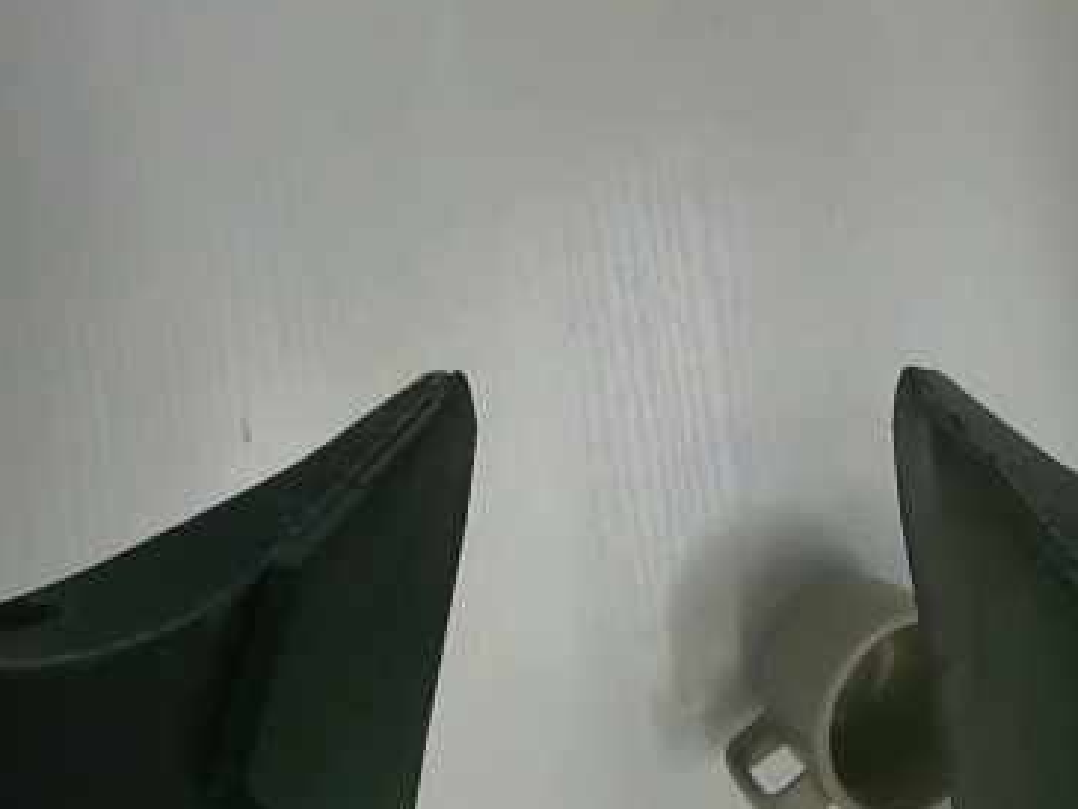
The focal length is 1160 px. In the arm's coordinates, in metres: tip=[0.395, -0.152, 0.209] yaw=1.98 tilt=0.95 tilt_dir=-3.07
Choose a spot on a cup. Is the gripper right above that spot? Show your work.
Cup: pixel (824, 724)
Going straight down, the gripper lands at: (402, 323)
Error right in the image ≈ 0.111 m
Error up in the image ≈ -0.116 m
Image right, in the arm's axes = (cos(yaw), sin(yaw)) = (cos(1.98), sin(1.98)) = (-0.398, 0.917)
Image up, in the arm's axes = (-sin(yaw), cos(yaw)) = (-0.917, -0.398)
Move = error right * image right + error up * image up = 0.111 * (-0.398, 0.917) + (-0.116) * (-0.917, -0.398) = (0.062, 0.148) m
New position = tip + move = (0.395, -0.152) + (0.062, 0.148) = (0.457, -0.004) m
Length of the move = sqrt(0.062^2 + 0.148^2) = 0.160 m
Lined up (within 0.02 m)? 0.160 >= 0.02, so no
